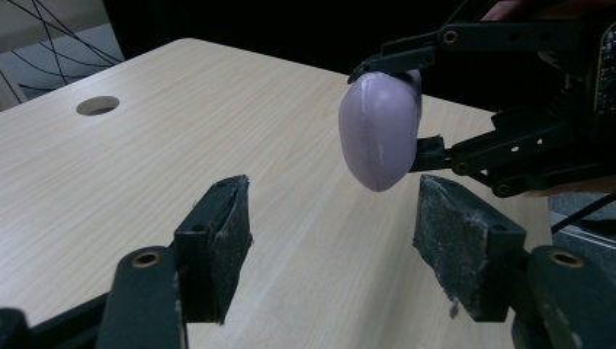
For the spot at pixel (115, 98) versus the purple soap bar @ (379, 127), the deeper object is the spot at pixel (115, 98).
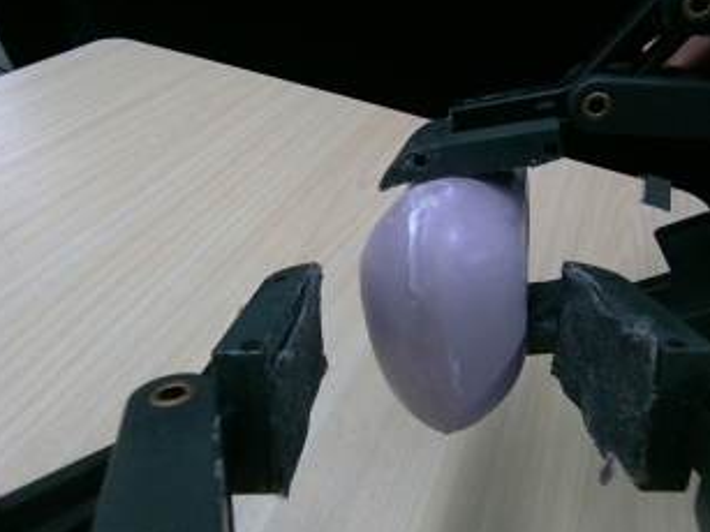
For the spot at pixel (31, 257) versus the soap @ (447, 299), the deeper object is the spot at pixel (31, 257).
